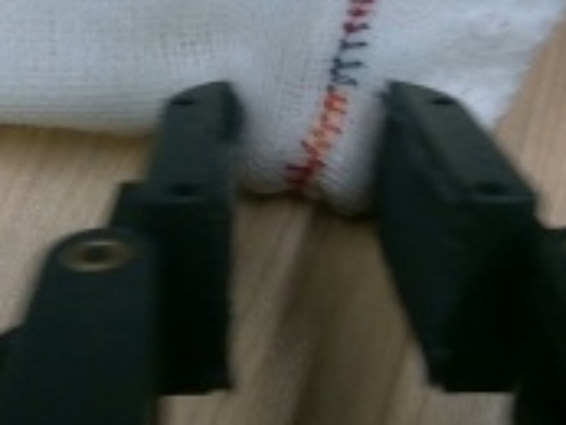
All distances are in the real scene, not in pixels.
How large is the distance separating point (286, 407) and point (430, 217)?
39 millimetres

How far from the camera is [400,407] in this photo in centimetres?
10.3

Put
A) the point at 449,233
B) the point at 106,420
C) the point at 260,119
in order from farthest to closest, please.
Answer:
the point at 260,119 > the point at 449,233 > the point at 106,420

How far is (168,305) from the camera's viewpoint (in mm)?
77

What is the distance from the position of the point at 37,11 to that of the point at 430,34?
58 mm

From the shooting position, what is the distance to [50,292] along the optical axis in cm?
6.5

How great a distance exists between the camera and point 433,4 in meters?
0.106

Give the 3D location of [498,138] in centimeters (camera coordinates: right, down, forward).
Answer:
(3.3, -1.2, 11.1)

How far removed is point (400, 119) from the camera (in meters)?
0.090

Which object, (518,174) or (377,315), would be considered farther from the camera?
(377,315)

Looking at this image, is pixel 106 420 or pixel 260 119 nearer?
pixel 106 420

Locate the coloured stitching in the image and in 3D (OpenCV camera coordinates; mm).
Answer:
(351, 50), at (10, -24, 102)

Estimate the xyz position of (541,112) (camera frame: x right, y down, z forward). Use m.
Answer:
(0.042, -0.016, 0.116)

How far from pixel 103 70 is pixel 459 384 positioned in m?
0.064

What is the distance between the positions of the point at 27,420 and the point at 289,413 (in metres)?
0.055

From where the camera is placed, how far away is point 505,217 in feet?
0.243

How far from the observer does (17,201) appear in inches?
4.37

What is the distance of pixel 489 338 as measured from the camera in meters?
0.080
